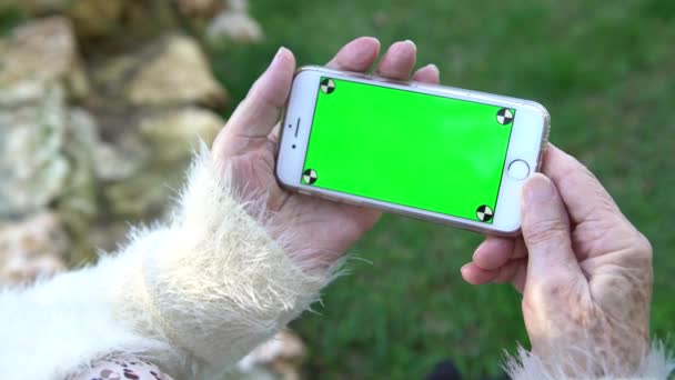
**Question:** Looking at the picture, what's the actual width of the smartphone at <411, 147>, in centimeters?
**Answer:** 7.0

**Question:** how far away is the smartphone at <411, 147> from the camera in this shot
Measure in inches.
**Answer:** 22.2

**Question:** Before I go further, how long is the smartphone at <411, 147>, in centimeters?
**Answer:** 13.9

